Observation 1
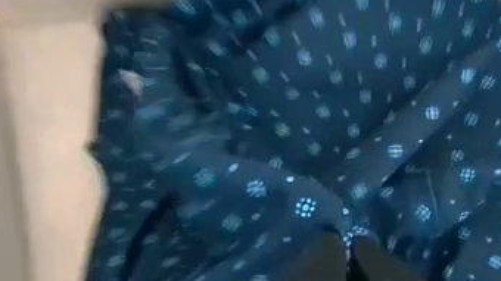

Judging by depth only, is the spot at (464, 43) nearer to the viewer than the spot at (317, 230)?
nope
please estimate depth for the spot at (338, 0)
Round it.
19 centimetres
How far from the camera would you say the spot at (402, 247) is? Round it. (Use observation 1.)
18 centimetres
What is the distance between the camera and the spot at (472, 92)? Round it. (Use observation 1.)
18 centimetres
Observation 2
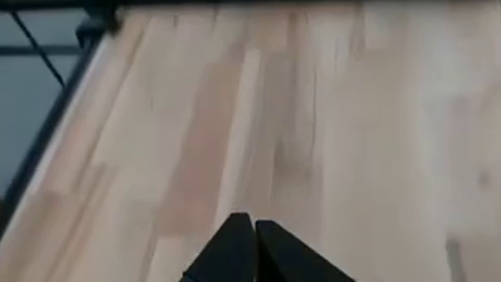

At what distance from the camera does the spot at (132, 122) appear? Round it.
50 centimetres
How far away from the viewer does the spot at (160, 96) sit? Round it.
52 centimetres
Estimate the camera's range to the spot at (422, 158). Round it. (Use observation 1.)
18 centimetres
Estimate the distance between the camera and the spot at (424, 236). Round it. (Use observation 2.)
38 centimetres
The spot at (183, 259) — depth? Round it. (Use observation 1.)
18 centimetres
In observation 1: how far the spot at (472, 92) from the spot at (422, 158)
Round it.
3 centimetres
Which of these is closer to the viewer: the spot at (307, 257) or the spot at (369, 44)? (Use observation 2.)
the spot at (307, 257)
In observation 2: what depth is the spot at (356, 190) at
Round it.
42 centimetres
